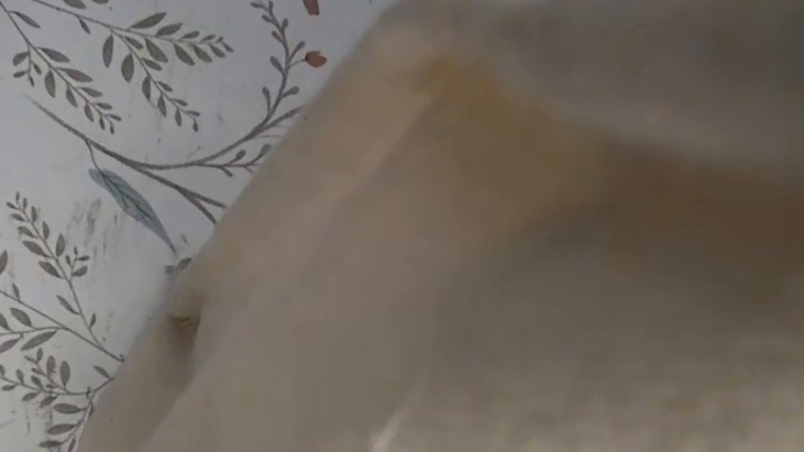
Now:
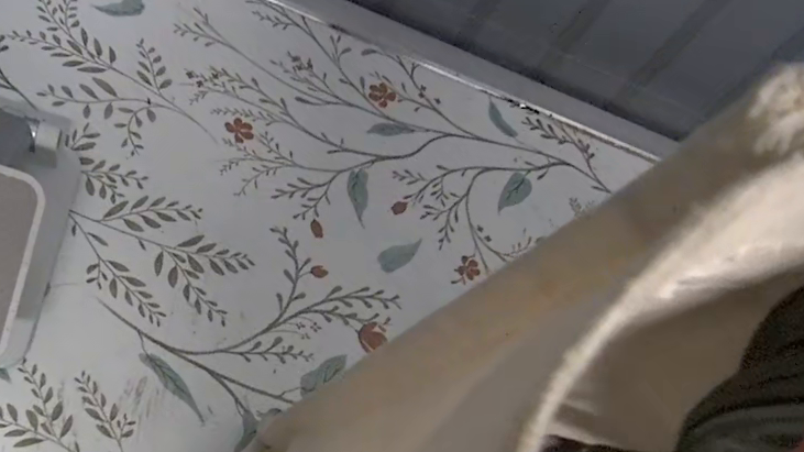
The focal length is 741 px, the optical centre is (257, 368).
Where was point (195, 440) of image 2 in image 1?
[166, 276]
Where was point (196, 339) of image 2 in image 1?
[161, 149]
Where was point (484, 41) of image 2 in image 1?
out of view
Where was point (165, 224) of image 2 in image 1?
out of view
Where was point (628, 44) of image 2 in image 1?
out of view
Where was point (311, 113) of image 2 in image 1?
out of view
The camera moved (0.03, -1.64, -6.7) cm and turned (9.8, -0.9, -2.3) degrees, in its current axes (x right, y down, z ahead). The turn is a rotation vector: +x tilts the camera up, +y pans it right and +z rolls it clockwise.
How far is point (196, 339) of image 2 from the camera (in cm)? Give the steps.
Same point in image 1: (161, 149)
Lens distortion: small, but non-square pixels can throw off triangulation
Estimated depth: about 35.0 cm
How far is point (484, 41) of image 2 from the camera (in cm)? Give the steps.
Same point in image 1: out of view, so can't triangulate
Estimated depth: about 48.8 cm
